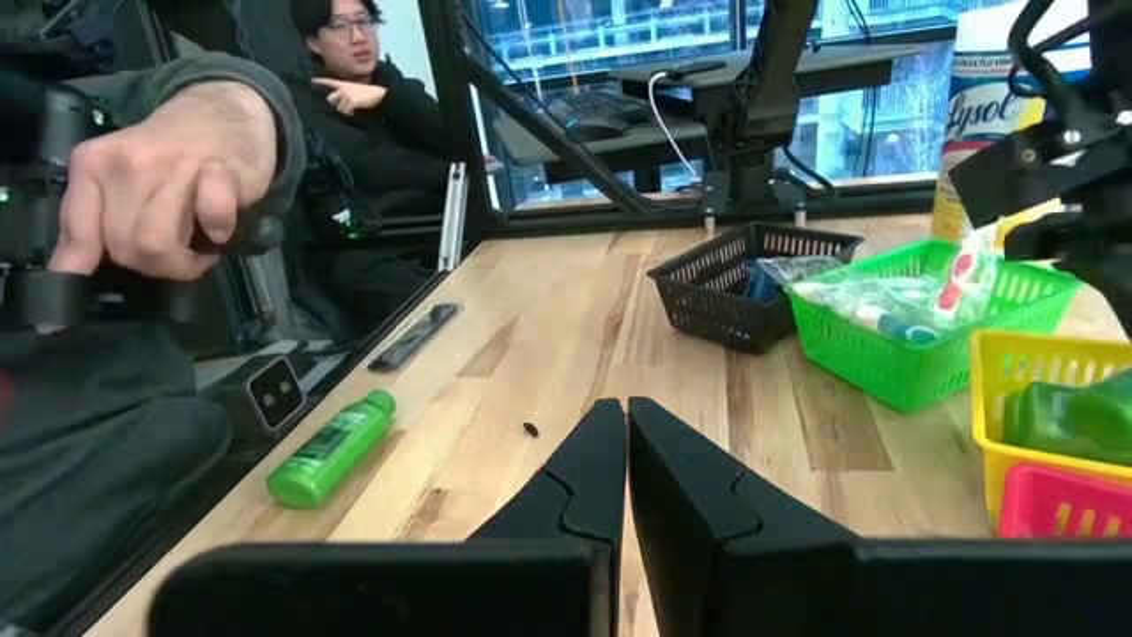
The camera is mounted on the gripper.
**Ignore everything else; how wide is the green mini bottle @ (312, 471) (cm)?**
approximately 3.3cm

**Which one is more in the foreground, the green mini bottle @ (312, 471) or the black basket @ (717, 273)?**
the green mini bottle

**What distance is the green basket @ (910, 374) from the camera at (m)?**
approximately 0.336m

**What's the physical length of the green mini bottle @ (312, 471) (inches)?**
approximately 3.8in

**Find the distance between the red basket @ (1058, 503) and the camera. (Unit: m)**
approximately 0.215m

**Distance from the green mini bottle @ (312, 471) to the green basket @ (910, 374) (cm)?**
approximately 35.9cm

